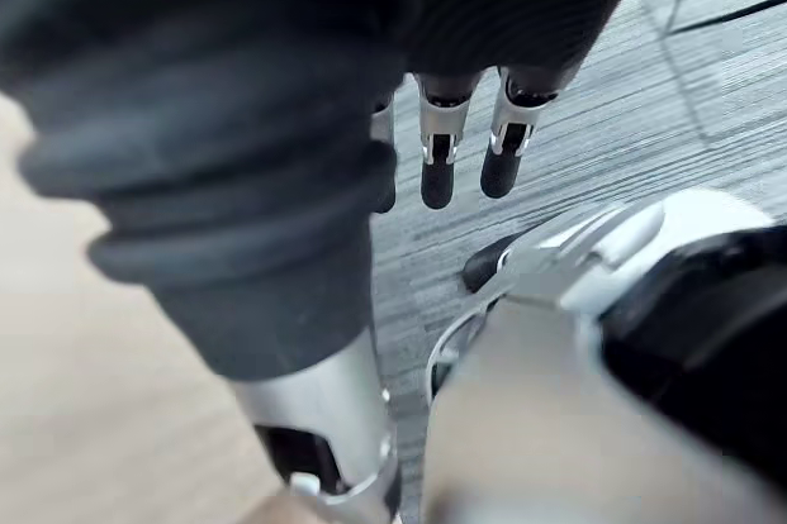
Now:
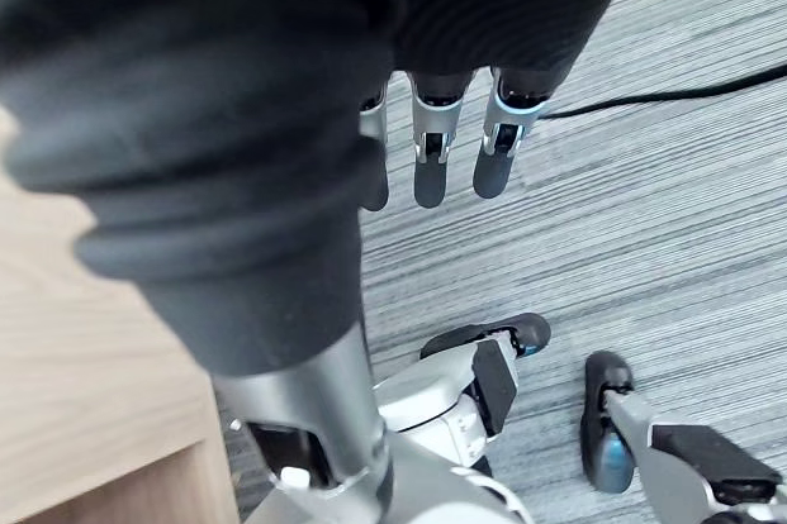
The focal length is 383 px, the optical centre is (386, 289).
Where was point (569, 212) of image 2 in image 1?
[741, 167]
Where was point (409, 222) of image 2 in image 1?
[559, 185]
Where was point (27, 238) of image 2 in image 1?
hidden
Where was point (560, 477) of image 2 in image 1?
hidden
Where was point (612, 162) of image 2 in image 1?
[782, 115]
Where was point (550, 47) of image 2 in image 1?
on the gripper
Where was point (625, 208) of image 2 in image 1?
out of view
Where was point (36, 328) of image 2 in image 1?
hidden
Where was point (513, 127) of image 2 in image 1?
on the gripper
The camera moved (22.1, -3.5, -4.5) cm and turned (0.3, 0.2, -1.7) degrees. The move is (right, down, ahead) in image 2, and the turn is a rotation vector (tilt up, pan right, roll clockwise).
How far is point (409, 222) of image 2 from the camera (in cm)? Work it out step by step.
In image 1: (559, 185)
Lens distortion: small
Without the rotation = (559, 185) rotated by (-0.3, -0.2, 1.7) degrees = (560, 192)
Shift in x = 560 − 409 = 151 px
Pixels from centre = 560 − 386 = 174 px
Depth = (focal length × move right − pixels from centre × move ahead) ÷ shift = (383 × 22.1 − 174 × (-4.5)) ÷ 151 = (8464.3 − (-783)) ÷ 151 = 9247.3 ÷ 151 = 61.2 cm
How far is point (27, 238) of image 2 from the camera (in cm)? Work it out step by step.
In image 1: hidden, so can't triangulate
Depth ≈ 40.3 cm
